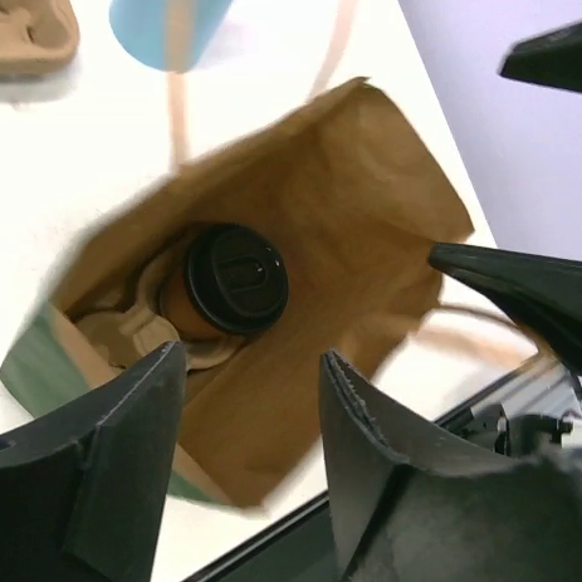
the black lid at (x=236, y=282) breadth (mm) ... 84
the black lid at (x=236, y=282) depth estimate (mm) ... 355
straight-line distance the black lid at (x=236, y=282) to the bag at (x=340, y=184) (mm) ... 99
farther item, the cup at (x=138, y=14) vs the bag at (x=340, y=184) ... cup
